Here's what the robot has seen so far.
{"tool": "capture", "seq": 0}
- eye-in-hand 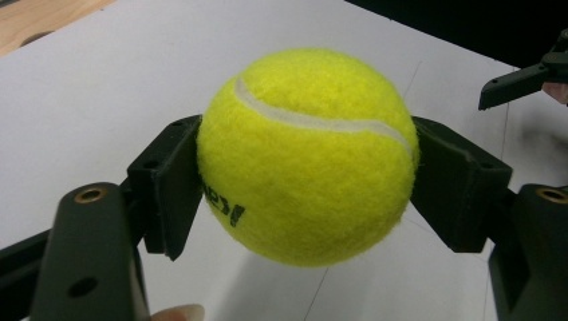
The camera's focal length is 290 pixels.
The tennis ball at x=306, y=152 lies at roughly 2.8 inches from the camera.
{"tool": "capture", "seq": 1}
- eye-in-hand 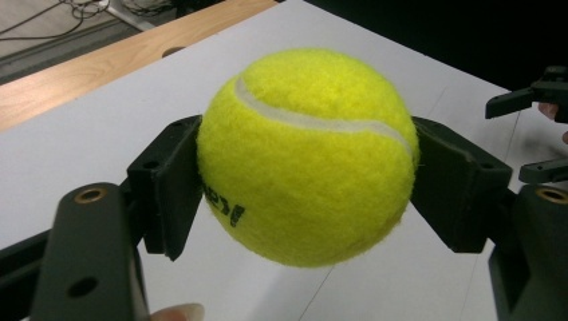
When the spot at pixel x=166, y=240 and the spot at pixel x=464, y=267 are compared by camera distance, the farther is the spot at pixel x=464, y=267.
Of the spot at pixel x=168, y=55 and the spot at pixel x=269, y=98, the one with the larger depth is the spot at pixel x=168, y=55.
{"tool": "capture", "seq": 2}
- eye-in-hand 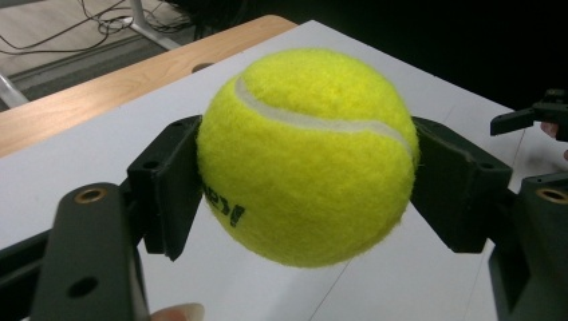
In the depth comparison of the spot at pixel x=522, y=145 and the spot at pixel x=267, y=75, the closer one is the spot at pixel x=267, y=75.
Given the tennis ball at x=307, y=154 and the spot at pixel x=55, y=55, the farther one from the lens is the spot at pixel x=55, y=55.
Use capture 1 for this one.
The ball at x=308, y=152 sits 2.8 inches from the camera.
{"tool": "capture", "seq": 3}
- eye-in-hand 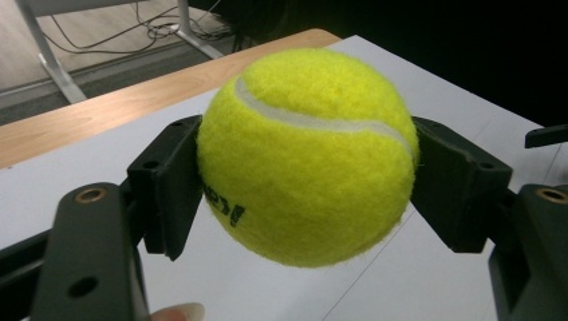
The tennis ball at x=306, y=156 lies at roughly 2.9 inches from the camera.
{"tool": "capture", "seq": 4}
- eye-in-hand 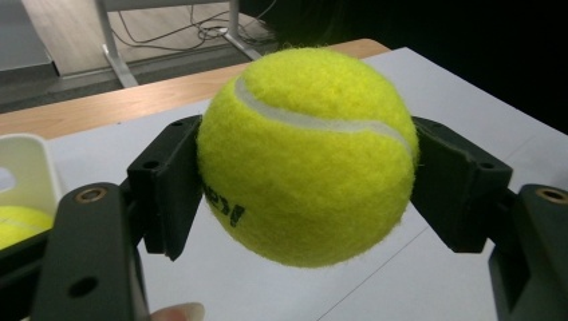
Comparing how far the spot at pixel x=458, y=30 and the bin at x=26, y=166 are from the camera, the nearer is the bin at x=26, y=166.
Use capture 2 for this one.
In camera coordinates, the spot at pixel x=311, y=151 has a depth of 2.8 inches.
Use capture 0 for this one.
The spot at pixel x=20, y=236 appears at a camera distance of 6.3 inches.
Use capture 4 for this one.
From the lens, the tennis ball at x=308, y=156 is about 2.8 inches away.
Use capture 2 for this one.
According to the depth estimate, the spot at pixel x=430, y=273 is 9.7 inches from the camera.
